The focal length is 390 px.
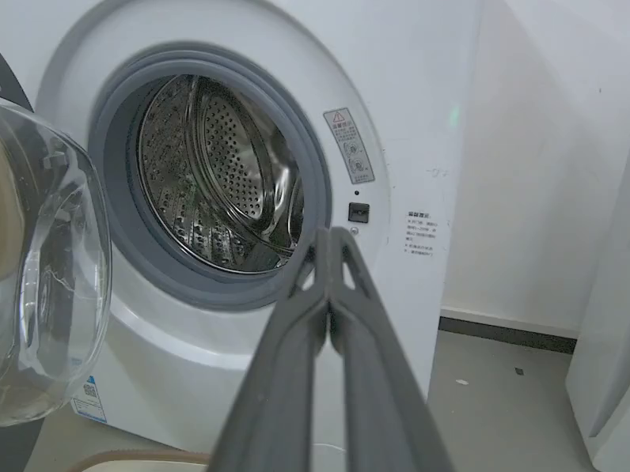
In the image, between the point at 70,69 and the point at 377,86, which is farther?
the point at 70,69

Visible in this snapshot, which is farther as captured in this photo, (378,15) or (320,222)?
(320,222)

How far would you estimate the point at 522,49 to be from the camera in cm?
70.7

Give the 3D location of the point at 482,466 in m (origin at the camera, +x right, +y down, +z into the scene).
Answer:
(0.285, 0.392, 0.665)

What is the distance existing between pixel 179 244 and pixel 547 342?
2.800 feet

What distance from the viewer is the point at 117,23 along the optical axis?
426 millimetres

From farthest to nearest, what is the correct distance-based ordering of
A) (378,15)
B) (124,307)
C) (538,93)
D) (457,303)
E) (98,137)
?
(457,303) → (538,93) → (124,307) → (98,137) → (378,15)

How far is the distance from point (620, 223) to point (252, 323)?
59.4cm

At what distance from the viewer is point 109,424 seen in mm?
701

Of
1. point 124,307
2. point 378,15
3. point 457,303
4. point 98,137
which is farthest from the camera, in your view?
point 457,303

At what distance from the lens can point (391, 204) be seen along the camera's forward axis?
0.39m

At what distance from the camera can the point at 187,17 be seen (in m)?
0.40

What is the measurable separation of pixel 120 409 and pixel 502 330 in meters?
0.83

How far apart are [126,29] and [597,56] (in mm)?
779

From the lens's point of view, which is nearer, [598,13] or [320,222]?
[320,222]

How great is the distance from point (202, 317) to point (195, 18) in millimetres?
377

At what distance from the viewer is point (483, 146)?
31.30 inches

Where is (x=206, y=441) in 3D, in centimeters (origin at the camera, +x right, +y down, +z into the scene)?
(-16.9, 32.3, 62.2)

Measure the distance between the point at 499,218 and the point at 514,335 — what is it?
302 millimetres

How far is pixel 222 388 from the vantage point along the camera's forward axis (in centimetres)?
56.3

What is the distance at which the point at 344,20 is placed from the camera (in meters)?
0.33

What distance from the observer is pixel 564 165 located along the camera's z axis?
76.0cm

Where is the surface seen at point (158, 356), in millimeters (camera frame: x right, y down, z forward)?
(-230, 176, 581)
